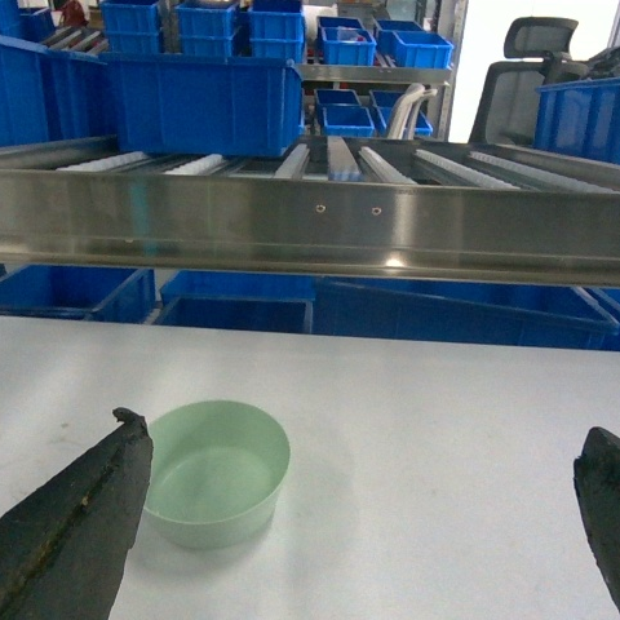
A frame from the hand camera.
Query: How far should the hand move laterally to line up with the green bowl at column 215, row 472? A rough figure will do.
Result: The left/right displacement of the green bowl at column 215, row 472 relative to the tool tip is 10cm to the left.
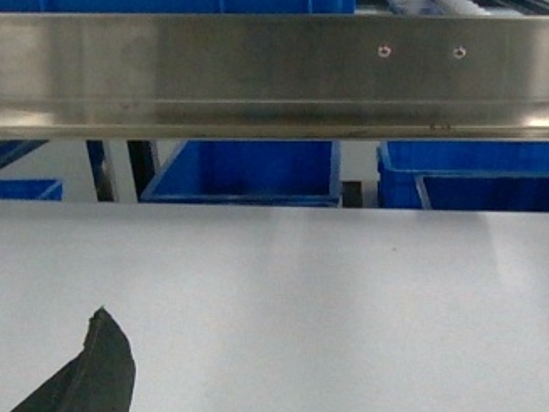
Query: How far should the hand move laterally to line up with the shelf rail? A rough figure will do.
Result: The left/right displacement of the shelf rail relative to the tool tip is 4cm to the left.
